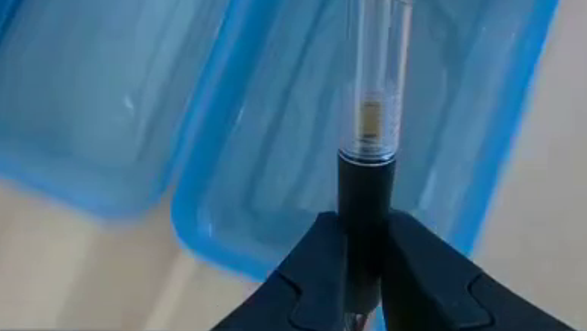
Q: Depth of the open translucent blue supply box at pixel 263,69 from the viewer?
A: about 263 mm
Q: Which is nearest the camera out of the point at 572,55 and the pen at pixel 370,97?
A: the pen at pixel 370,97
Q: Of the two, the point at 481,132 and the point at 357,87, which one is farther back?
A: the point at 481,132
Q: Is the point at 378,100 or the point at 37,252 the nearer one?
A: the point at 378,100
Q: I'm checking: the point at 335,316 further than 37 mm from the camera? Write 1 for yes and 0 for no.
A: 1
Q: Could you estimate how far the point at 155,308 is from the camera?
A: about 256 mm
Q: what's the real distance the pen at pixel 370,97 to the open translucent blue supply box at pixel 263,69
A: about 187 mm
